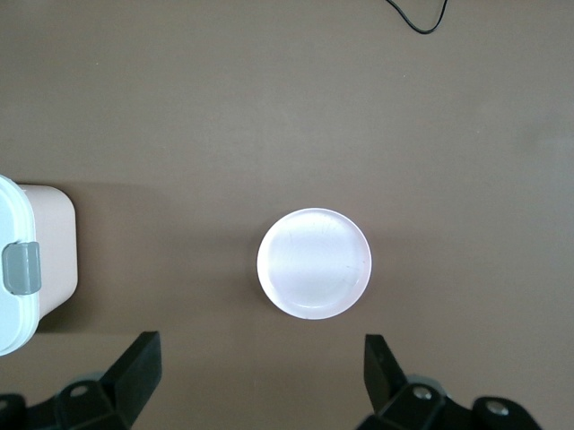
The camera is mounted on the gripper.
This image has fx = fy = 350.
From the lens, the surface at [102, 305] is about 59 cm away.
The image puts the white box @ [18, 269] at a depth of 41 cm.
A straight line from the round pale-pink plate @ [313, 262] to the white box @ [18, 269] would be 40 cm long.
